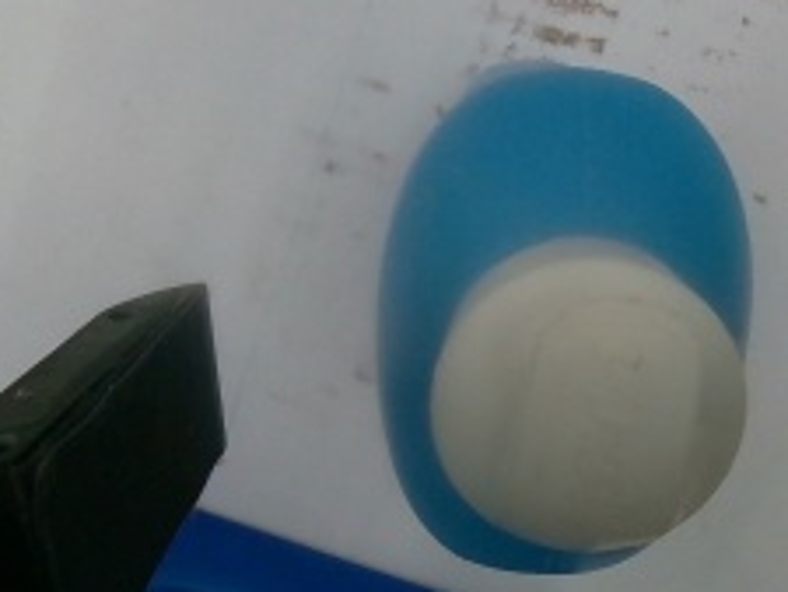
The white cap is roughly 3.2 centimeters across.
The estimated distance from the blue spray bottle at (565,310) to the white cap at (590,422) is 1.1 centimeters.
Seen from the camera, the blue spray bottle lies at a depth of 7.2 centimeters.
The white cap has a depth from the camera of 7.2 centimeters.
